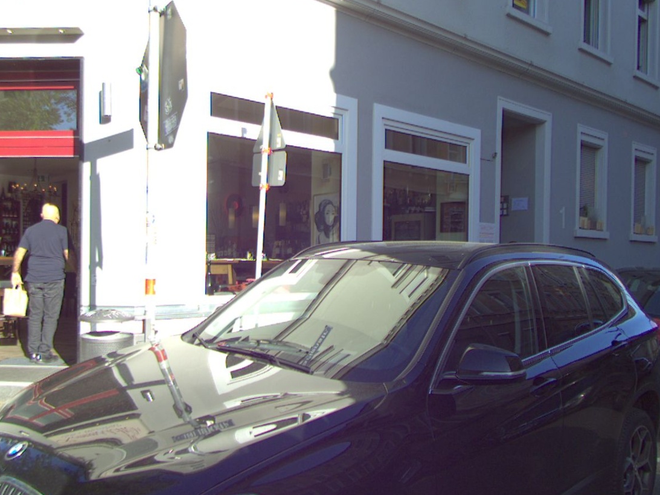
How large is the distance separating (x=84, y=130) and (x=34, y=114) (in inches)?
117

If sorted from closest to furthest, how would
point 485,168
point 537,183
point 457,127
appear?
point 457,127
point 485,168
point 537,183

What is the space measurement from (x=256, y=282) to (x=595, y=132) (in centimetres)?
1112

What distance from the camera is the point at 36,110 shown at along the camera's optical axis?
7.76 metres

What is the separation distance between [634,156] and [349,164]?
9.02 metres

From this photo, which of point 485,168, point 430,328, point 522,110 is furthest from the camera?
point 522,110

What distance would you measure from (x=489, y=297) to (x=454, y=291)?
507 millimetres

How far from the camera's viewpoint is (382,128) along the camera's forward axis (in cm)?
827

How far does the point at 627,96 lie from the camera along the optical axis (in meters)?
13.4

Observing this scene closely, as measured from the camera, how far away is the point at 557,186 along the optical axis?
38.7 ft

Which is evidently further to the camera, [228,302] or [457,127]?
[457,127]

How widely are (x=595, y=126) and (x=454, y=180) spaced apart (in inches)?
176

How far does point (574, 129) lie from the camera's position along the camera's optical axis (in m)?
12.2

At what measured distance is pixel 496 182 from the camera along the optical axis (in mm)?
10280

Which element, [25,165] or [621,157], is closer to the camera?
[25,165]

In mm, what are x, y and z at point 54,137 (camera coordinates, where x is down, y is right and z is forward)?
(-1105, -2864, 5925)

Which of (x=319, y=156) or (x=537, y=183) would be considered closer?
(x=319, y=156)

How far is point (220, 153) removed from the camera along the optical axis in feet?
37.9

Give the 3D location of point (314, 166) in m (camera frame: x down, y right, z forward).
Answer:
(-1.06, -0.23, 8.31)

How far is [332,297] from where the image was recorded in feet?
13.3

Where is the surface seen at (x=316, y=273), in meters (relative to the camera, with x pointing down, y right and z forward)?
(0.15, -0.09, 3.55)

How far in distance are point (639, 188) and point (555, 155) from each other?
4.01 meters

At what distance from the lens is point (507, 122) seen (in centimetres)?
1188
